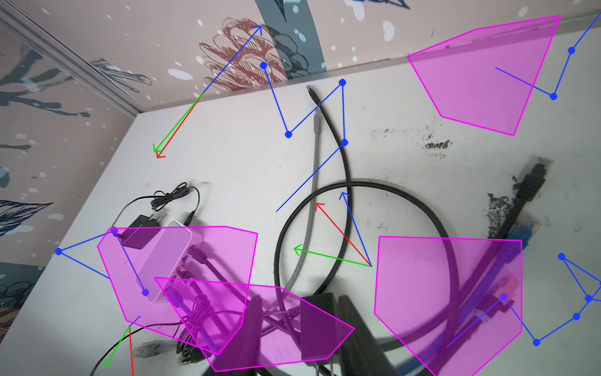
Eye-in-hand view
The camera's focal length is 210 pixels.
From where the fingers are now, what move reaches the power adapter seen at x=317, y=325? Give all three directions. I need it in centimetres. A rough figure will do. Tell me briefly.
2 centimetres to the right, 11 centimetres down and 6 centimetres forward, relative to the hand.
